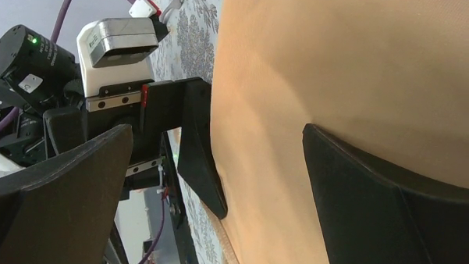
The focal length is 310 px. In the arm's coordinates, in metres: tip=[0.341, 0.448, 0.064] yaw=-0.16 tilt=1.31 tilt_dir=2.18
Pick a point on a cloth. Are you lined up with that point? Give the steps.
Cloth: pixel (348, 45)
Spot straight below the gripper: (292, 124)
Error right in the picture ≈ 0.039 m
Error up in the picture ≈ 0.040 m
Picture right, in the arm's axes = (cos(yaw), sin(yaw)) = (cos(-0.16), sin(-0.16)) = (0.987, -0.159)
Picture up, in the arm's axes = (-sin(yaw), cos(yaw)) = (0.159, 0.987)
Move = error right * picture right + error up * picture up = 0.039 * (0.987, -0.159) + 0.040 * (0.159, 0.987) = (0.045, 0.033) m
New position = tip + move = (0.341, 0.448) + (0.045, 0.033) = (0.386, 0.481) m
Distance to move = sqrt(0.045^2 + 0.033^2) = 0.056 m
Lined up (within 0.02 m)? 0.056 >= 0.02, so no
